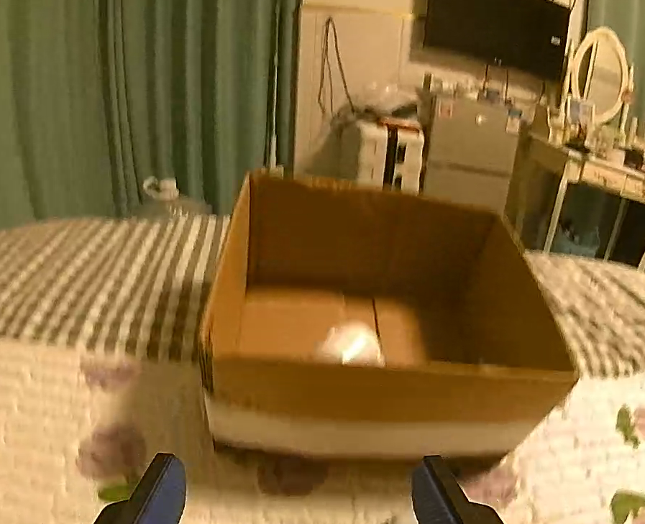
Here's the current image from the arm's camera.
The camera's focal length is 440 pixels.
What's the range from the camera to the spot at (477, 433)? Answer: 0.244 metres.
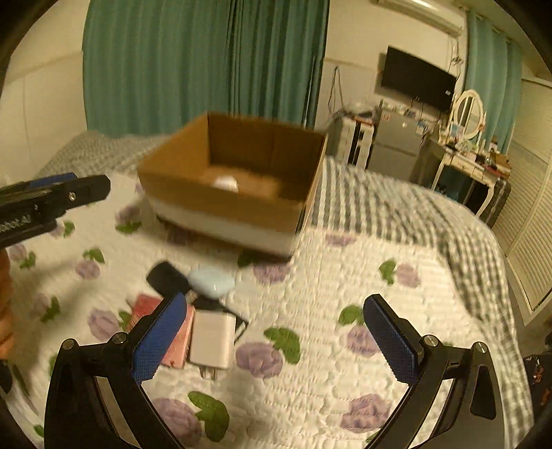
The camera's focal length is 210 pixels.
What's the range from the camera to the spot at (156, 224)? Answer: 0.300 metres.
